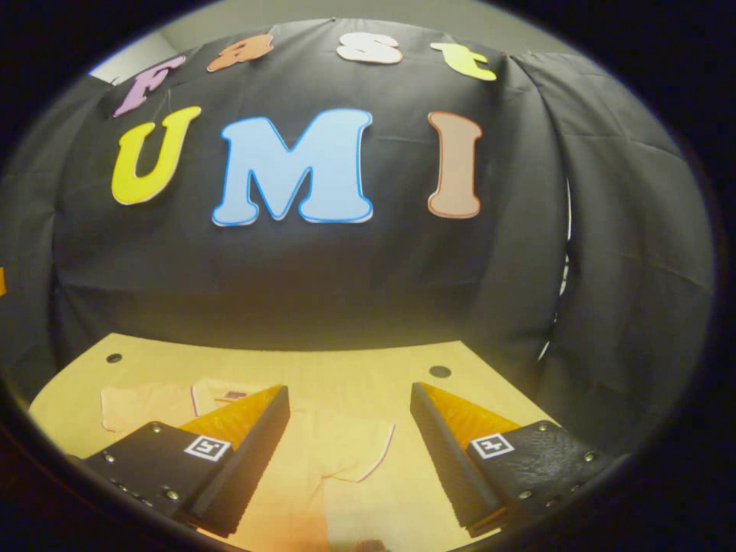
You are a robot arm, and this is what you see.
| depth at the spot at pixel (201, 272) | 42.3 cm |
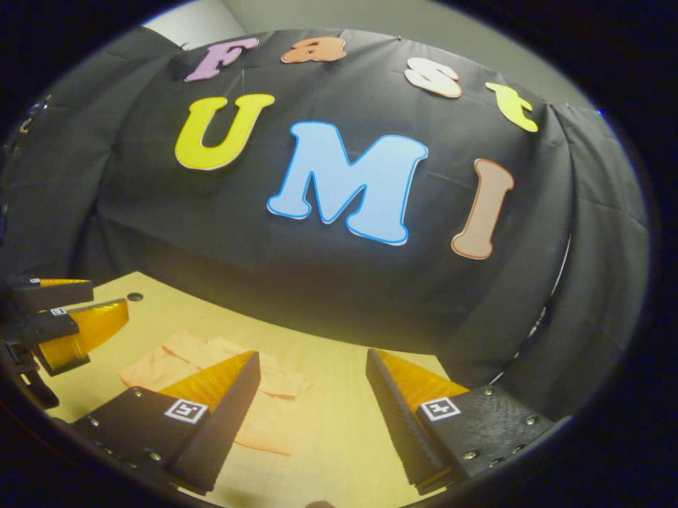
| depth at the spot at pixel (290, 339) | 55.5 cm |
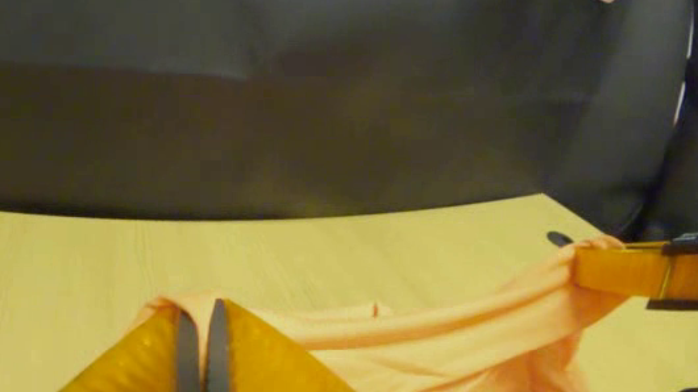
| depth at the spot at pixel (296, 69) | 37.0 cm |
